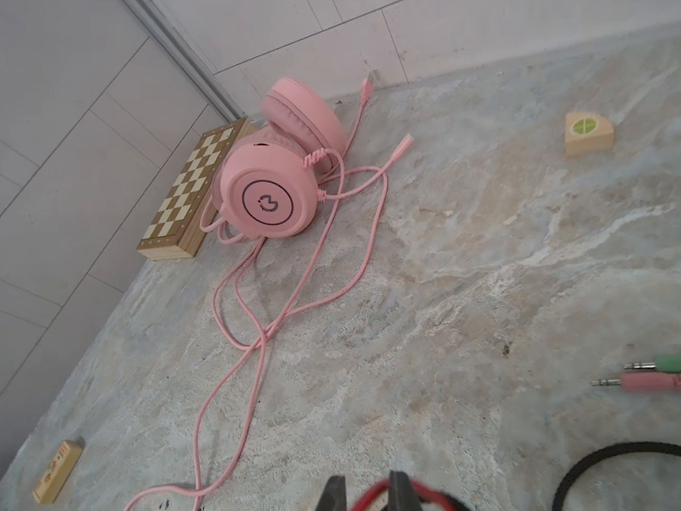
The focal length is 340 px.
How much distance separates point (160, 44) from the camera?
2.164 feet

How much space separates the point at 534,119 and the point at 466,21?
15.3 centimetres

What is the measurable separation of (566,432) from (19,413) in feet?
2.465

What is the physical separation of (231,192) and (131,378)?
10.65 inches

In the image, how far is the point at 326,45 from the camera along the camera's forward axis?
514 mm

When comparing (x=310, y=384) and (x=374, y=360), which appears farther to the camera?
(x=310, y=384)

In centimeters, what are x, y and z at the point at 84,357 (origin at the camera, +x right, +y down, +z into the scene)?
(-39.4, 15.1, 54.9)

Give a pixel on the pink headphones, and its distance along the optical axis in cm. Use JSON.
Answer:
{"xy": [268, 196], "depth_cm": 36.6}

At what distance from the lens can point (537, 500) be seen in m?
0.162

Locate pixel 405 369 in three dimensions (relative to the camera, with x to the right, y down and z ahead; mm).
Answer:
(49, 80, 244)

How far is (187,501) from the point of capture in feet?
0.957

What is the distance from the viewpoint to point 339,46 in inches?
19.76

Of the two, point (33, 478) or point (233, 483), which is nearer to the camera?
point (233, 483)

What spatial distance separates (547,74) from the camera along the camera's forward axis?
0.326 metres

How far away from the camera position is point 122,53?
0.626 metres

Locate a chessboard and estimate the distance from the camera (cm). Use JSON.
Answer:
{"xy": [192, 190], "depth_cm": 56.9}

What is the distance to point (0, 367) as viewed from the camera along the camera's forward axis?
1.771 feet

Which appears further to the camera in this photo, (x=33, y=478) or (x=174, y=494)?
(x=33, y=478)

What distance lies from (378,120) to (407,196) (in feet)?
0.470
